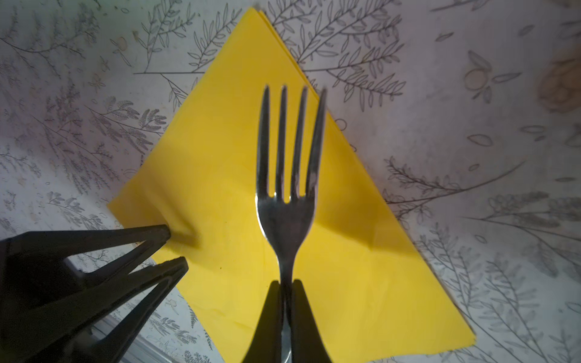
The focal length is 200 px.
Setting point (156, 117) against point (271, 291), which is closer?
point (271, 291)

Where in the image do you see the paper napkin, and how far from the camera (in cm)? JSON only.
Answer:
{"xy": [219, 156], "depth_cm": 13.3}

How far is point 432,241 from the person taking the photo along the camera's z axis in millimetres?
106

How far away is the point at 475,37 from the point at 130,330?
23.0cm

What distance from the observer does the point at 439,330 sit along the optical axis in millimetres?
118

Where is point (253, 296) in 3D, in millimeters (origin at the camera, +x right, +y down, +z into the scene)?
(-29, 84, 160)

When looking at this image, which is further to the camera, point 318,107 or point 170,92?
point 170,92

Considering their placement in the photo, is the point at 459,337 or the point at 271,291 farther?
the point at 459,337

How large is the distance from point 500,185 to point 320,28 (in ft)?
0.34

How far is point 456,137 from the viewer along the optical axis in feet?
0.30

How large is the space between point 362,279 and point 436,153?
3.04 inches

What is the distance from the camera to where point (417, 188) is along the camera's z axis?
10.2cm

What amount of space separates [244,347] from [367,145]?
19.2 cm

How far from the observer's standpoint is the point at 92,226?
0.715ft

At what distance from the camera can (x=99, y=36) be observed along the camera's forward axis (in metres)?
0.14

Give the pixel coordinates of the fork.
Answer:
(286, 219)

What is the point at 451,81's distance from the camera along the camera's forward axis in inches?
3.36

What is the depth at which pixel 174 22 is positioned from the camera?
118 mm

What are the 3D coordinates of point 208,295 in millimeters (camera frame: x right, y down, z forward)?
(-72, 94, 180)
